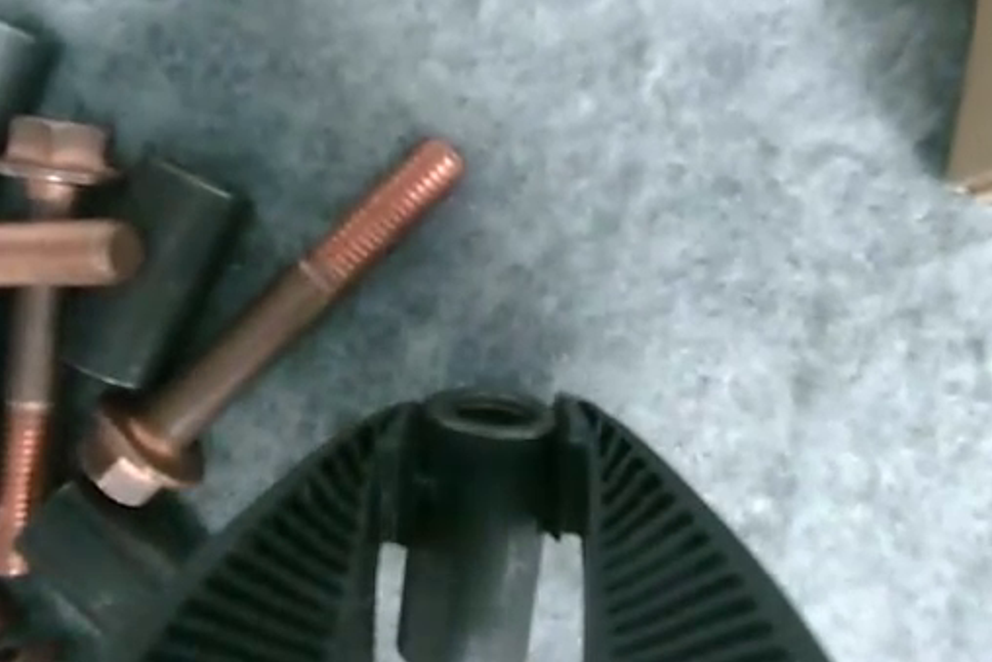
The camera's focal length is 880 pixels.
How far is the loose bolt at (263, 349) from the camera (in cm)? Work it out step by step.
True size ≈ 5.9 cm
Edges: (97, 486), (407, 231)
Apparent size = sqrt((407 - 97)^2 + (486 - 231)^2) = 401 px
Distance = focal length * true size / apparent size = 880 * 5.9 / 401 = 12.9 cm
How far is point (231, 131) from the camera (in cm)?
14.2
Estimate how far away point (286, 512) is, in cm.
9.7
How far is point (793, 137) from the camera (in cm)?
13.7
